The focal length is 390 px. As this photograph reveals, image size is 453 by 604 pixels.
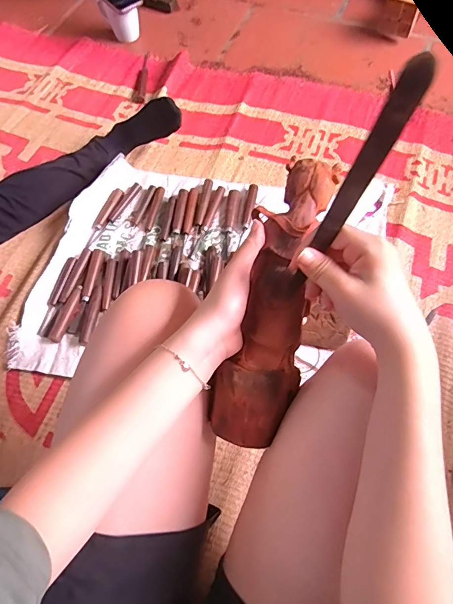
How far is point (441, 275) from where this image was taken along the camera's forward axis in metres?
0.761

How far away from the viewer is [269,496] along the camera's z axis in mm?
359

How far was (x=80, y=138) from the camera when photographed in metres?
0.971

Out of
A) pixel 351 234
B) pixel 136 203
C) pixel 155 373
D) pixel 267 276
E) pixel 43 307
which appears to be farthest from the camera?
pixel 136 203

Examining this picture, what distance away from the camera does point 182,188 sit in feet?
2.844

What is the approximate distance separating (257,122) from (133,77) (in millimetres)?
368

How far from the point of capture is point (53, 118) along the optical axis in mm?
1004

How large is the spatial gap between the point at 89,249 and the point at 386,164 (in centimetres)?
67.0

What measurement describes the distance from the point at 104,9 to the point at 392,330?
48.48 inches

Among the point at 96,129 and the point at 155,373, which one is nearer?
the point at 155,373

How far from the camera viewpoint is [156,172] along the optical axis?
900mm

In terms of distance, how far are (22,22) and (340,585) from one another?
1.523 metres

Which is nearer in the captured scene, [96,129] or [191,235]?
[191,235]

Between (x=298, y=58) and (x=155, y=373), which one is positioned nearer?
(x=155, y=373)

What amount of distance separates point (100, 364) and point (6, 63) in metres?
1.114

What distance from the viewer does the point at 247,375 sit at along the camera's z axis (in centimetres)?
34.7

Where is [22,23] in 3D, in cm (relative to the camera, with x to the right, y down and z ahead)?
(-60.1, -82.2, 116.6)

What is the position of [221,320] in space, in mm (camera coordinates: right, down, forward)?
(-4, 16, 332)

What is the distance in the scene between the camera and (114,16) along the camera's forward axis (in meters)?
1.081

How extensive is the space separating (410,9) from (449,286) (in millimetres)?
771

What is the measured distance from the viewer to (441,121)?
0.916 metres

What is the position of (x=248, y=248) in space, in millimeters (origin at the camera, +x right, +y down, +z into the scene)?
(20, -48, 355)

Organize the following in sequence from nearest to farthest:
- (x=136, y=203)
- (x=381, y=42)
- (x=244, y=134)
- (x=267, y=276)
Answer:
(x=267, y=276) < (x=136, y=203) < (x=244, y=134) < (x=381, y=42)
